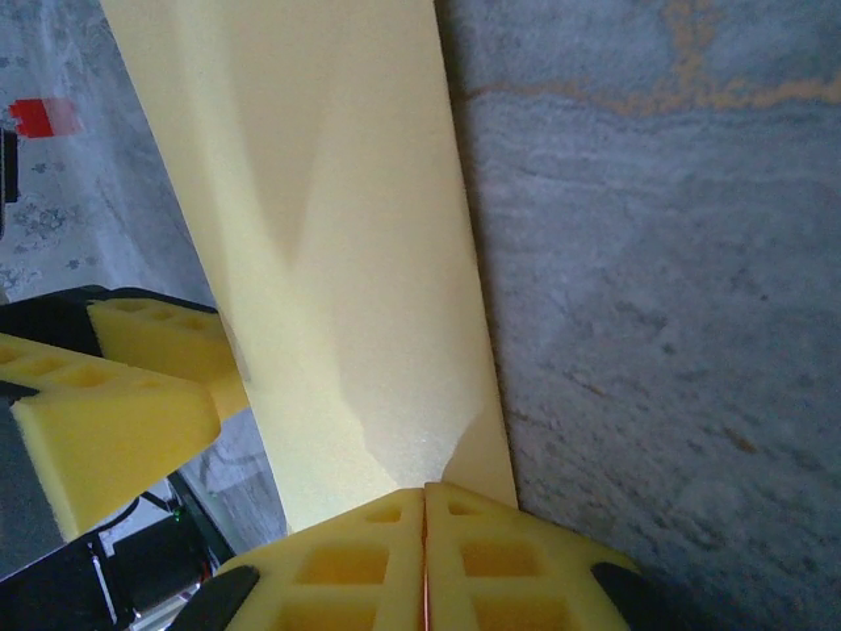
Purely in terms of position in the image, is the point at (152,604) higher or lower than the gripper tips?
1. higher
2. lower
2
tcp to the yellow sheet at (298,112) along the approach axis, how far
2.2 cm
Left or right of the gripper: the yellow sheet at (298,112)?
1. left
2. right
1
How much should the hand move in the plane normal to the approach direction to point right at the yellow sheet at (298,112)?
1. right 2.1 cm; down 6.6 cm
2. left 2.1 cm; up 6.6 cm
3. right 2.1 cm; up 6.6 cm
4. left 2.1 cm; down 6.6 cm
2
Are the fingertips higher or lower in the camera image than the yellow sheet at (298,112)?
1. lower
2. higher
1
